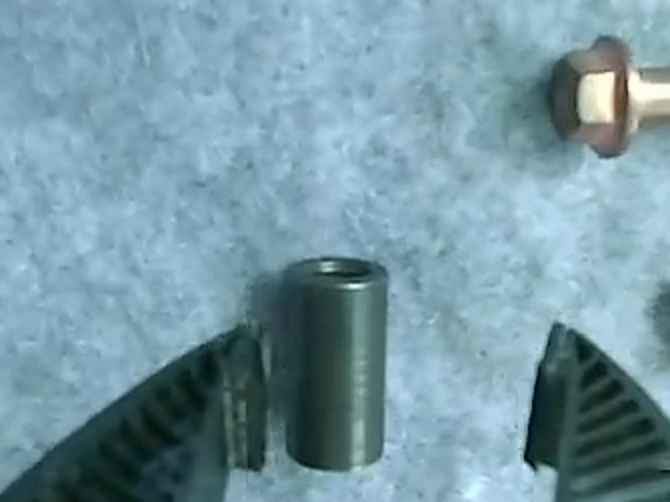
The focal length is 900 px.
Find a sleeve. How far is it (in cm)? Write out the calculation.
Position in the image: (339, 365)
Edge pixels: (321, 259), (321, 469)
Span in the image = 469 - 259 = 210 px
Physical span: about 3.6 cm
Distance = focal length * physical span / span in the image = 900 * 3.6 / 210 = 15.4 cm
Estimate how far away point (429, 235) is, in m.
0.162
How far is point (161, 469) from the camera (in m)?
0.098
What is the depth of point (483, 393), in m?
0.167
